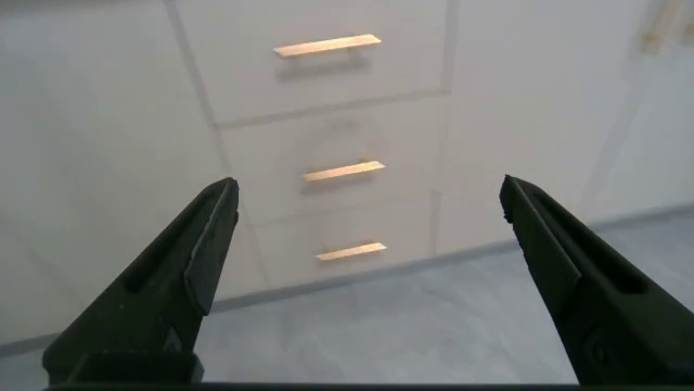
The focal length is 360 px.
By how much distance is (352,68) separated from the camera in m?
0.53

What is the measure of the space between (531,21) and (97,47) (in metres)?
0.61

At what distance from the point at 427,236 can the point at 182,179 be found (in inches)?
21.40

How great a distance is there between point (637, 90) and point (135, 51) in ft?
2.83

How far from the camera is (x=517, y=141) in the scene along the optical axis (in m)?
0.70

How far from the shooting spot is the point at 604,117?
0.70 meters

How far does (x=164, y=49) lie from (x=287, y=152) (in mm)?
231

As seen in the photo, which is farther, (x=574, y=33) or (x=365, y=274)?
(x=365, y=274)

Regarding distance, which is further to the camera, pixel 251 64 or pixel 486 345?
pixel 486 345

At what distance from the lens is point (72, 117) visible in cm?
49.2

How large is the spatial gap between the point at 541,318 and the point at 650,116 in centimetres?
47.9

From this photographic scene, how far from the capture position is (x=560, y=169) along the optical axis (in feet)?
2.58

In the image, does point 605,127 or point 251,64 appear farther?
point 605,127

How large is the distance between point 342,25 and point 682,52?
0.63 m

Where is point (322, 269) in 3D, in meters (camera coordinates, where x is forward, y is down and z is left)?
(0.852, 0.180, 0.055)

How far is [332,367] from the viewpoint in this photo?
74.2 centimetres

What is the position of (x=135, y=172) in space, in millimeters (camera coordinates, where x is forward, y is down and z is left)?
(568, -37, 340)

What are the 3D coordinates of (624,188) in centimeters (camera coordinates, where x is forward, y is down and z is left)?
(88.3, -1.7, -70.1)

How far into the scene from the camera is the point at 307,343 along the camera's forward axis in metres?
0.78

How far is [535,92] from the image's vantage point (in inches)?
24.77

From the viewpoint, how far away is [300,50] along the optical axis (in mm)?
495
